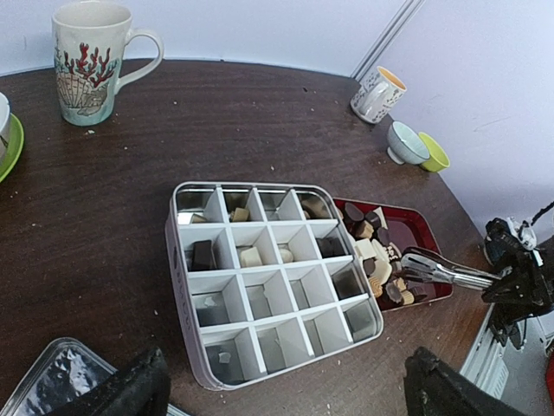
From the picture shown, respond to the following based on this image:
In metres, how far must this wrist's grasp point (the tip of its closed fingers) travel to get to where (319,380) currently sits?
0.21

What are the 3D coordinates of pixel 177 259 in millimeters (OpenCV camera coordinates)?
(-90, 37, 234)

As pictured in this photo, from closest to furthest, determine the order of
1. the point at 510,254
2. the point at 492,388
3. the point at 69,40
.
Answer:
1. the point at 69,40
2. the point at 510,254
3. the point at 492,388

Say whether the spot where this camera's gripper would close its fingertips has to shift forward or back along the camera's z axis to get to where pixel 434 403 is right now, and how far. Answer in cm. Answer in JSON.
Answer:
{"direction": "back", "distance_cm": 2.2}

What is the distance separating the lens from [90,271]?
0.728 ft

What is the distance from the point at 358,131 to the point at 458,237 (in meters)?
0.33

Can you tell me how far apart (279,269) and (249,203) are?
0.278 ft

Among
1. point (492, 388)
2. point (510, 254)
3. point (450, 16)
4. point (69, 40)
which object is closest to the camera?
point (69, 40)

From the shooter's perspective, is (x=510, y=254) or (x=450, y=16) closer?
(x=510, y=254)

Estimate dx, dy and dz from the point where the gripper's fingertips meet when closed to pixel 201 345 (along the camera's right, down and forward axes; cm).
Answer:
(-6.0, 3.9, 9.5)

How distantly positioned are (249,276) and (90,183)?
0.658 ft

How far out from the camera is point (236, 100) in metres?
0.47

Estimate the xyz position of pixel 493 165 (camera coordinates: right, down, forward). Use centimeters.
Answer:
(55.6, -13.4, 62.9)

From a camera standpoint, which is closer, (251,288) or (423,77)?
(251,288)

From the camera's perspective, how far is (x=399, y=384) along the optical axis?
30.0 cm

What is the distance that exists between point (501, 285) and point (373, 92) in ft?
1.51

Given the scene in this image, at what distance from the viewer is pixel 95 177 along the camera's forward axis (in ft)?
0.90

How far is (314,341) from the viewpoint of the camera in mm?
288

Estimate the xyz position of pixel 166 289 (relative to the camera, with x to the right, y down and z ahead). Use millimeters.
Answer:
(-110, 68, 250)

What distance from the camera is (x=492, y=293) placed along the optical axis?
34.2 cm

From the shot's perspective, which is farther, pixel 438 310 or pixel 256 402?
pixel 438 310

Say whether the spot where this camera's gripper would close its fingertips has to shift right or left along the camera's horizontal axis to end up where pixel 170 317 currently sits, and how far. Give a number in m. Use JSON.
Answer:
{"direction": "left", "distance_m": 0.104}

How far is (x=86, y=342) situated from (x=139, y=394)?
0.578 ft

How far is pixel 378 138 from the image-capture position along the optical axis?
2.085 ft

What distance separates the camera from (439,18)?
620 mm

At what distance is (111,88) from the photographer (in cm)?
28.6

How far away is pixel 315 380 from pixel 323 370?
0.047ft
